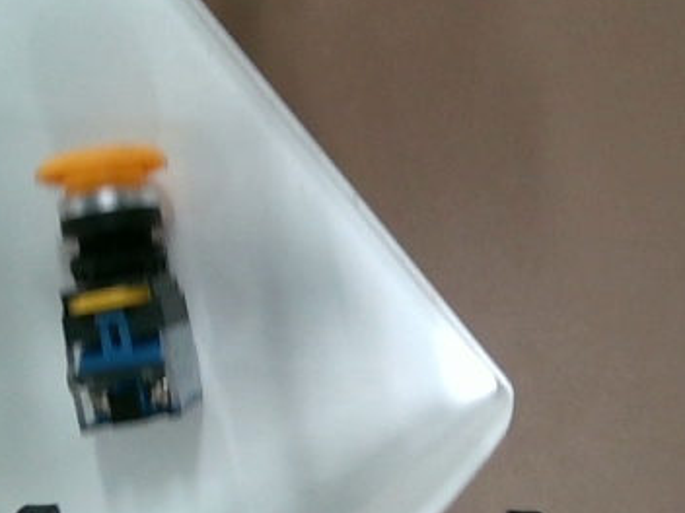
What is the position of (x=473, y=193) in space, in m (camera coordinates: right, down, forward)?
(0.079, -0.038, 0.452)

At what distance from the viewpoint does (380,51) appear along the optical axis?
1.494ft

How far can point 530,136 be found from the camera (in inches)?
17.78

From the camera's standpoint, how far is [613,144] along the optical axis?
0.450 m

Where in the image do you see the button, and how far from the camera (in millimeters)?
[117, 296], 207 millimeters

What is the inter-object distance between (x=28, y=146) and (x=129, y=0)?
5.8cm

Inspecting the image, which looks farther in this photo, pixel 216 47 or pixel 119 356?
pixel 216 47

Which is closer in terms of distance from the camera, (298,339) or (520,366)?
(298,339)

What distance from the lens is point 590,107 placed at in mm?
450

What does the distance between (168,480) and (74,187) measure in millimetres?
101

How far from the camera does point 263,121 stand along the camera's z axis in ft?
0.795

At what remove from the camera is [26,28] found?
0.246 meters

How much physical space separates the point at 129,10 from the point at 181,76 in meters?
0.028

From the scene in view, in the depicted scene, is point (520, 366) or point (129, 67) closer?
point (129, 67)

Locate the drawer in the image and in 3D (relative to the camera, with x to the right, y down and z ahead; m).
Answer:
[355,274], at (0.004, 0.006, 0.243)

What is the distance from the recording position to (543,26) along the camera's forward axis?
0.452 meters

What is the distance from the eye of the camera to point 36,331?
0.249 m

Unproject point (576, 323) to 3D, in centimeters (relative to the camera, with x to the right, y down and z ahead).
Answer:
(14.0, 4.0, 45.0)

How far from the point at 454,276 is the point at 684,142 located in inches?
6.24
